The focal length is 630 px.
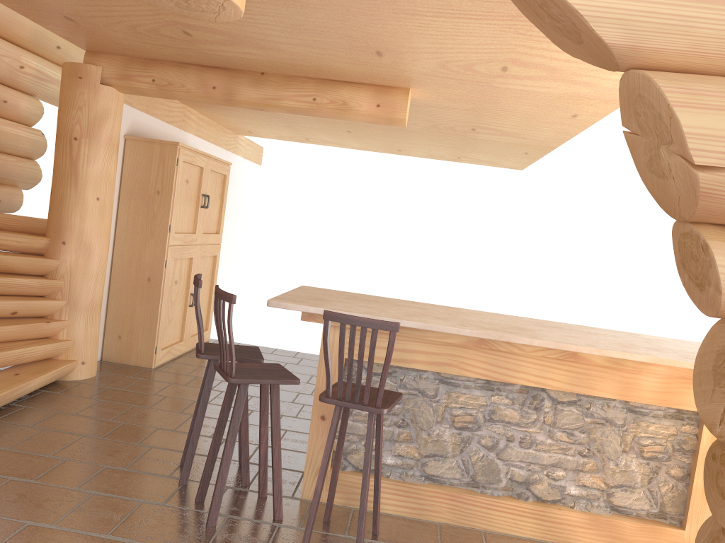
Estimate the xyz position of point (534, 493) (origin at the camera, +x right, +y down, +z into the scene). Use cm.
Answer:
(108, 140, 394)

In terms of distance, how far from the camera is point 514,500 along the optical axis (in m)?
3.94

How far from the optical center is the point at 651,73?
2168 mm

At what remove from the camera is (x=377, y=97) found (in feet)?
18.0

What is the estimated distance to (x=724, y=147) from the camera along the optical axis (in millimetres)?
2041

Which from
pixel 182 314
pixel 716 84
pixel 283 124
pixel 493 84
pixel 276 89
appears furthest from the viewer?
pixel 283 124

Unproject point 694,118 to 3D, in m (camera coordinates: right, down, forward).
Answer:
(1.08, -0.50, 2.05)

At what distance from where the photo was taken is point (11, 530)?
3.20 metres

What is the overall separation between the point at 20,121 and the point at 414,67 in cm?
463

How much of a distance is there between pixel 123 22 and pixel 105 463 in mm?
3144

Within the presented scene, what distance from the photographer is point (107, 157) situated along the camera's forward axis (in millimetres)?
5884

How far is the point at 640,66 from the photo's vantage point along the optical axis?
2.26 m

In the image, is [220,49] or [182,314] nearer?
[220,49]

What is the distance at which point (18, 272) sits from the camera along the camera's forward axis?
5688mm

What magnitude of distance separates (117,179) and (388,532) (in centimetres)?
464

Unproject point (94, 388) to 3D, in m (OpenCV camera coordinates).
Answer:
(-2.44, 1.07, 5.72)

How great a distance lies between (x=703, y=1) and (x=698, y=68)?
226 millimetres

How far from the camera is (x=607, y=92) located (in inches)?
188

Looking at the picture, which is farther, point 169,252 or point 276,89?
point 169,252

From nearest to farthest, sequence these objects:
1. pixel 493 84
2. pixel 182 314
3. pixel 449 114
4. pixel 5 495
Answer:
pixel 5 495 < pixel 493 84 < pixel 449 114 < pixel 182 314

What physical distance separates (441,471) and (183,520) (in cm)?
158

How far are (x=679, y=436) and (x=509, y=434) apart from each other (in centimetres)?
103
